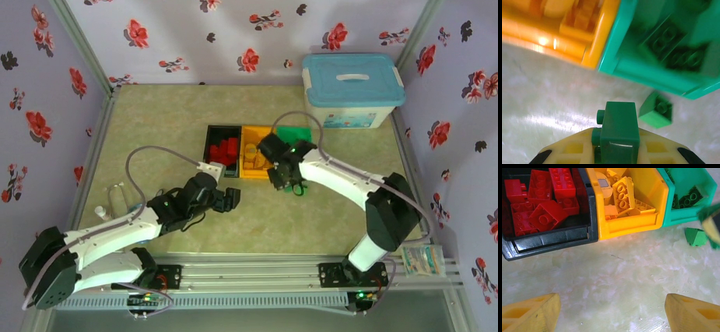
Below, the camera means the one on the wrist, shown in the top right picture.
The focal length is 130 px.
What's the length of the vector from the point at x=620, y=34 to the loose green lego located at x=656, y=111?
[A] 6.7 cm [B] 17.8 cm [C] 10.9 cm
-> C
Who's farther from the camera here, the point at x=628, y=12 or the loose green lego located at x=656, y=111?
[A] the point at x=628, y=12 [B] the loose green lego located at x=656, y=111
-> B
please estimate depth for the point at x=641, y=144
[A] 3.1 cm [B] 6.7 cm
-> B
